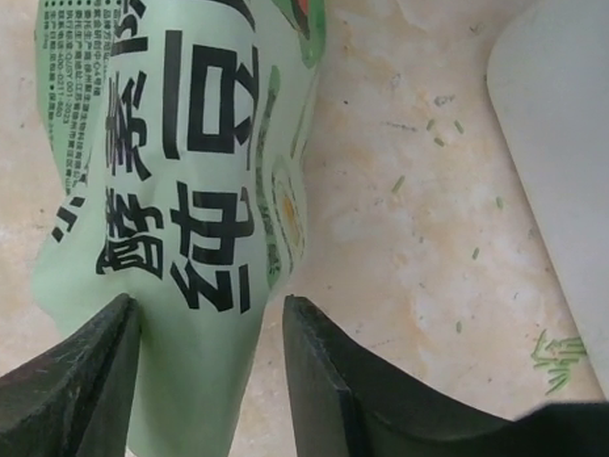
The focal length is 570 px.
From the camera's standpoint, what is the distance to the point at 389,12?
277 mm

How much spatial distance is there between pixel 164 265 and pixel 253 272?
2.2cm

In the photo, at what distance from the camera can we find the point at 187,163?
13.2cm

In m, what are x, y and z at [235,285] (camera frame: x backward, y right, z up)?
(-0.140, -0.017, -0.014)

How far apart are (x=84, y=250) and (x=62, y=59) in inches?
3.20

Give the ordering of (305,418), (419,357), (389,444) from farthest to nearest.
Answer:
1. (419,357)
2. (305,418)
3. (389,444)

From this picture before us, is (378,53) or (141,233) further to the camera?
(378,53)

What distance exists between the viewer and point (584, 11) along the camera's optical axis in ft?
0.630

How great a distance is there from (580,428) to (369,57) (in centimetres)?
25.7

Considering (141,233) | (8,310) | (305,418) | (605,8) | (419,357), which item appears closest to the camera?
(305,418)

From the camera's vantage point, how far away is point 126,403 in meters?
0.126

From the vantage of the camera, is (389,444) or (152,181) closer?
(389,444)

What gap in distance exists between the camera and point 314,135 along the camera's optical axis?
0.900ft

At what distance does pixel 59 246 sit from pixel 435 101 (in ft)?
0.636

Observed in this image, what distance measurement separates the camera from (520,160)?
270mm

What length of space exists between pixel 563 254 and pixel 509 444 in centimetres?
24.3

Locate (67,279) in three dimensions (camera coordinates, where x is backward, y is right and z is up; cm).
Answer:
(-15.4, -6.7, -1.4)

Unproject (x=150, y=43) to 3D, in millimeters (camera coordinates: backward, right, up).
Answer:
(-127, -36, 43)

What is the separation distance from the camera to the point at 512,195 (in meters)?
0.292

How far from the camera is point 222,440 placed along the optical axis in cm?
15.4

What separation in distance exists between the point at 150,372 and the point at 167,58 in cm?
8.1

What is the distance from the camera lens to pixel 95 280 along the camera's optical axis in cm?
14.9

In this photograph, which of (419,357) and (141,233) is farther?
(419,357)
